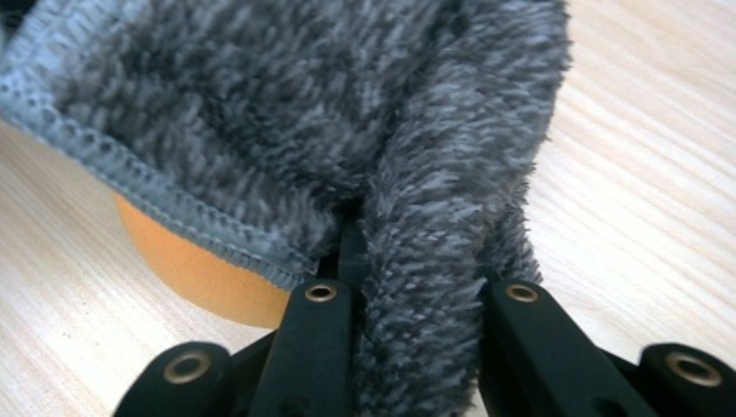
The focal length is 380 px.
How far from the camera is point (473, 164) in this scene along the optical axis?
7.4 centimetres

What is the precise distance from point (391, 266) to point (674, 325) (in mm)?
169

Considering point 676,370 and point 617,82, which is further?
point 617,82

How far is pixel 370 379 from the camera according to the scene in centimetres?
7.0

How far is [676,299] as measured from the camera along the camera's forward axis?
17.3 cm

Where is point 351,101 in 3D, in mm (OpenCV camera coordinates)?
(-3, -23, 81)

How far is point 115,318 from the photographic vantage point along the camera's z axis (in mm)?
161

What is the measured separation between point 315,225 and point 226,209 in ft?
0.07

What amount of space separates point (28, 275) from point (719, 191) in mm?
332

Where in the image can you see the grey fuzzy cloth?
(287, 105)

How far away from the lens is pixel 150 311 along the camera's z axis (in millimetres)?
163

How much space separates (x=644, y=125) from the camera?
0.20 meters

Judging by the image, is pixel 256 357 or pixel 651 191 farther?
pixel 651 191

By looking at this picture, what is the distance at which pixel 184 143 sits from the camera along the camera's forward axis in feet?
0.24

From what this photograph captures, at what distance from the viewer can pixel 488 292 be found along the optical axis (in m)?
0.08

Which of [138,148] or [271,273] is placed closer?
[138,148]

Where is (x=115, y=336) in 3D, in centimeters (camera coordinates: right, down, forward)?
(-10.7, 5.4, 15.9)
